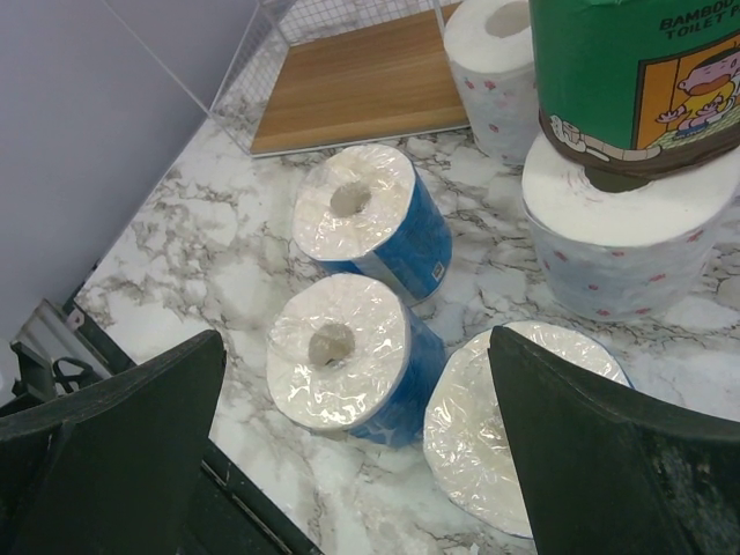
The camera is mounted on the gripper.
Input: In this image, should the gripper shift left or right to widen the gap between itself and the green-wrapped paper towel roll at (638, 75)?
Output: left
Input: Camera stays still; the white roll at (620, 254) moves. Right or left to be horizontally centred?
Output: left
Input: Which vertical direction in the frame gets the green-wrapped paper towel roll at (638, 75) over to the white roll at (620, 254)?
Output: down
